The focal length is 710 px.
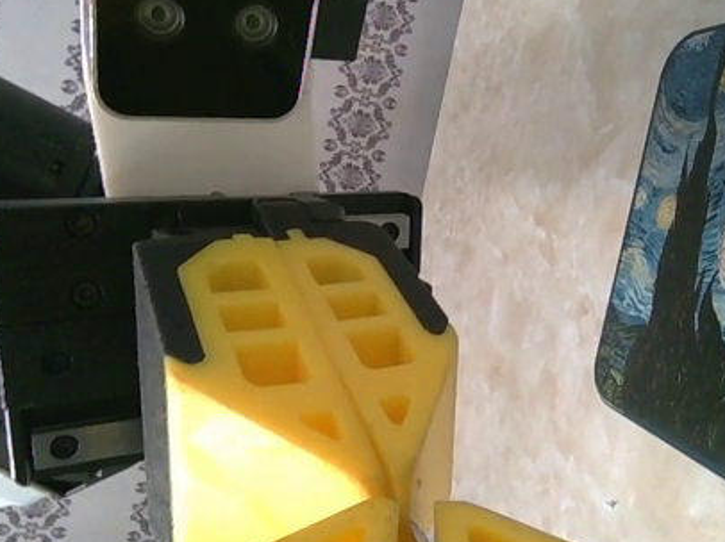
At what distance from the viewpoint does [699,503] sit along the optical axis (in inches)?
11.18

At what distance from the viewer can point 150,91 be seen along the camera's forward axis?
144 millimetres

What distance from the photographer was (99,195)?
0.221 meters

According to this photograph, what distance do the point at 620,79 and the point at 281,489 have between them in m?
0.368

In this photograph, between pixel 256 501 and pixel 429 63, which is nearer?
pixel 256 501

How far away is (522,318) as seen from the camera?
47.1 centimetres

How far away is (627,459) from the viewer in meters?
0.335

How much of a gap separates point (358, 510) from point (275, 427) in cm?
2.0

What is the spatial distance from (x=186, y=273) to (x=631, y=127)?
0.321 meters

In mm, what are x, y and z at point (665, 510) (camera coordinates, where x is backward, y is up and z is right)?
(-303, -107, 135)

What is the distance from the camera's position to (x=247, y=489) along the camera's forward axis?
0.339 feet

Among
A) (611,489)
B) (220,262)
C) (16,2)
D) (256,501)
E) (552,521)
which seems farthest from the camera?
(16,2)

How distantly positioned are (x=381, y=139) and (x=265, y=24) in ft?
2.138

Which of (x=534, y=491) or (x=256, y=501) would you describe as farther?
(x=534, y=491)

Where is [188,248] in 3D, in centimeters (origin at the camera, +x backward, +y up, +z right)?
(-13.4, 0.4, -3.2)

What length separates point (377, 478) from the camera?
95 millimetres

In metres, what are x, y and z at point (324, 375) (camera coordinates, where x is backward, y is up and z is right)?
(-0.110, -0.016, -0.006)

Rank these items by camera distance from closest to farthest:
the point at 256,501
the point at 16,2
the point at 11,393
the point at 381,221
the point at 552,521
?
the point at 256,501 → the point at 11,393 → the point at 381,221 → the point at 552,521 → the point at 16,2

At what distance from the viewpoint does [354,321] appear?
12.3 centimetres

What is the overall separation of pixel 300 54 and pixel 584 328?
29.2cm

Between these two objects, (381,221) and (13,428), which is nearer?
(13,428)

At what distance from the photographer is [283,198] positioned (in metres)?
0.160
